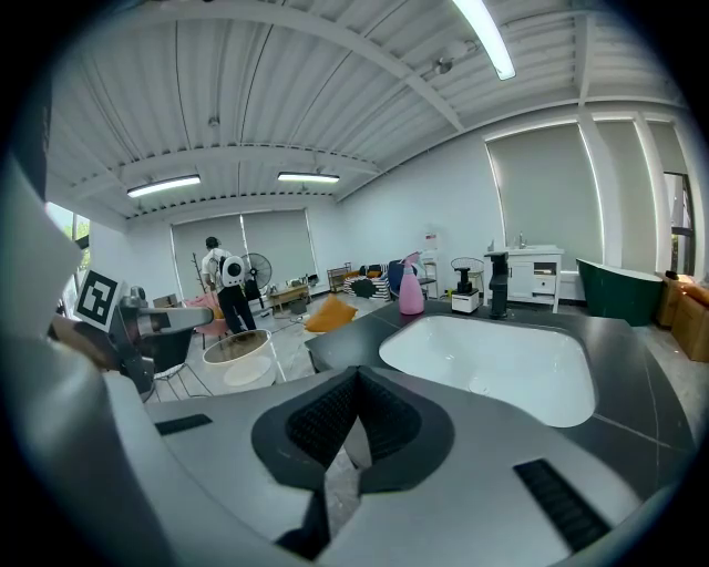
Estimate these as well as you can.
Depth reading at the spot at column 301, row 136? Roughly is fine.
=> 6ft.
What's the z-distance of the bottle at column 410, row 291 from the camera? Roughly is fine.
=> Roughly 2ft.
camera to the spot at column 423, row 179 distance pls
Roughly is fine.
=> 9ft from the camera.
Camera distance of the spot at column 366, row 227? Roughly is fine.
=> Estimated at 14ft.
what depth is the spot at column 245, row 241 at
Roughly is fine.
=> Around 12ft.
